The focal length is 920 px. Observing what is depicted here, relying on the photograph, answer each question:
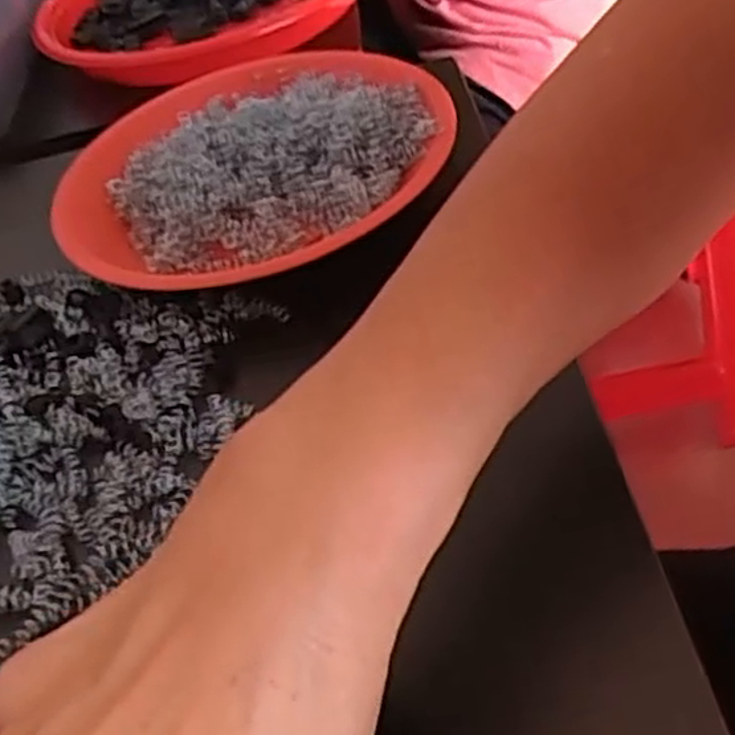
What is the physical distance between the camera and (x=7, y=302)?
44.9cm

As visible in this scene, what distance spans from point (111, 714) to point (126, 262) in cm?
27.1

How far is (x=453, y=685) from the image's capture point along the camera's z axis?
0.949ft

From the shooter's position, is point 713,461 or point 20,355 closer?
point 20,355

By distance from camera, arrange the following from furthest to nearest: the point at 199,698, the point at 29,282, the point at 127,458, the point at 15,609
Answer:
the point at 29,282
the point at 127,458
the point at 15,609
the point at 199,698

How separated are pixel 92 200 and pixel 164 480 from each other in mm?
189

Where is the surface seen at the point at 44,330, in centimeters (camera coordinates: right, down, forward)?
(-14.3, -1.6, 42.1)

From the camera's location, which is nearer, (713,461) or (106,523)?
(106,523)

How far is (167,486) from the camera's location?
34.1 centimetres

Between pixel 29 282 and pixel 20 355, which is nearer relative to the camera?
pixel 20 355

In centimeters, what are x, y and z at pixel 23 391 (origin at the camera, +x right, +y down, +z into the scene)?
(-14.4, 1.0, 39.9)

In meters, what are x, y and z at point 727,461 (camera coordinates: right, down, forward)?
(0.489, 0.128, 1.207)

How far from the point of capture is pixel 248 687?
18.8 cm

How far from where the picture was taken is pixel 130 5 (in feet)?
2.23

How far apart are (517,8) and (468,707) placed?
729 mm

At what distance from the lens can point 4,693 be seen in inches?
8.10

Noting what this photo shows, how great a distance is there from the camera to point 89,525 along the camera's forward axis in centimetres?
33.7

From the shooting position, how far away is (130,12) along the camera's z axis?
0.67 meters

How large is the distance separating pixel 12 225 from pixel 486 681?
1.326 feet

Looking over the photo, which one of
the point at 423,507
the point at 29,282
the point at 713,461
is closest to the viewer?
the point at 423,507

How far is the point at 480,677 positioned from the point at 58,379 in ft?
0.72

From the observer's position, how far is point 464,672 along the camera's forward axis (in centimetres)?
29.1
